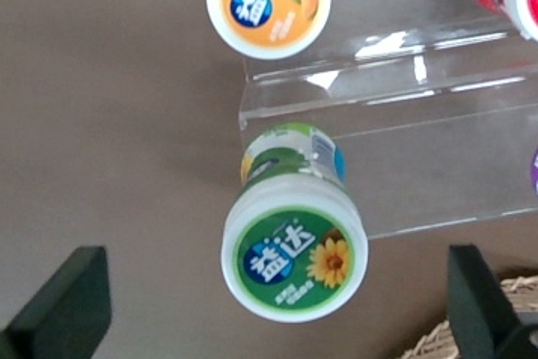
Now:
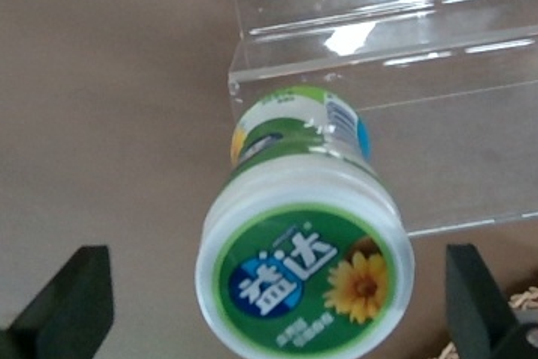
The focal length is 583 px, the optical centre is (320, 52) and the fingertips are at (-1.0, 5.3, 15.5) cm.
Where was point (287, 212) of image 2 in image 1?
[282, 212]
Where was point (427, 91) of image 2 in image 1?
[387, 124]
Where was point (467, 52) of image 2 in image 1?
[419, 96]
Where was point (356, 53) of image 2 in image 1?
[334, 97]
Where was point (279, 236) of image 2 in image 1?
[277, 227]
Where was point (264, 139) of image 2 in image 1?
[266, 163]
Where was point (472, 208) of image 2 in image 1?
[425, 215]
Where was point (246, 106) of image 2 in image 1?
[252, 137]
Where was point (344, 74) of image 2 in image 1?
[325, 113]
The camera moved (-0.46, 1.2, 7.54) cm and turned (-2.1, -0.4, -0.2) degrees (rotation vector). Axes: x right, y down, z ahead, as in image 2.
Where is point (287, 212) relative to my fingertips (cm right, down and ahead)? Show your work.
Same point in image 1: (282, 212)
Lens distortion: small
Without the rotation = (282, 212) rotated by (2.1, 0.4, 0.2) degrees = (286, 189)
Parallax in y = 189 − 212 = -23 px
Pixels from centre = 189 − 52 = 137 px
Depth = (focal length × move down − pixels from centre × move ahead) / parallax = (583 × 1.2 − 137 × 7.54) / (-23) = (699.6 − 1032.98) / (-23) = -333.38 / (-23) = 14.5 cm
Right of the camera = (x − centre x) × depth / focal length = (287 − 320) × 14.5 / 583 = -0.8 cm
Down from the camera = (y − centre y) × depth / focal length = (212 − 52) × 14.5 / 583 = 4.0 cm
Offset = (right, down, depth) − fingertips = (-0.8, 4.0, 14.5) − (-1.0, 5.3, 15.5) = (0.2, -1.3, -1.0) cm
If I closed now, would that point be between the fingertips? maybe
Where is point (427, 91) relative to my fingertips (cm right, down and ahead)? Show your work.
Same point in image 1: (387, 124)
Lens distortion: small
Without the rotation = (387, 124) rotated by (2.1, 0.4, 0.2) degrees = (391, 103)
Parallax in x = 391 − 427 = -36 px
Pixels from centre = 391 − 320 = 71 px
Depth = (focal length × move right − pixels from centre × move ahead) / parallax = (583 × (-0.46) − 71 × 7.54) / (-36) = (-268.18 − 535.34) / (-36) = -803.52 / (-36) = 22.3 cm
Right of the camera = (x − centre x) × depth / focal length = (427 − 320) × 22.3 / 583 = 4.1 cm
Down from the camera = (y − centre y) × depth / focal length = (91 − 52) × 22.3 / 583 = 1.5 cm
Offset = (right, down, depth) − fingertips = (4.1, 1.5, 22.3) − (-1.0, 5.3, 15.5) = (5.1, -3.8, 6.8) cm
If I closed now, would that point be between the fingertips? no
